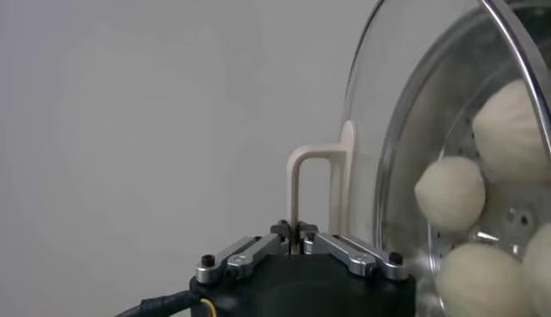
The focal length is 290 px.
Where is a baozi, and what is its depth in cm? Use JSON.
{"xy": [449, 191], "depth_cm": 27.9}
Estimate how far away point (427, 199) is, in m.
0.294
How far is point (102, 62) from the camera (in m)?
0.549
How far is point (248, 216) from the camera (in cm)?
57.0
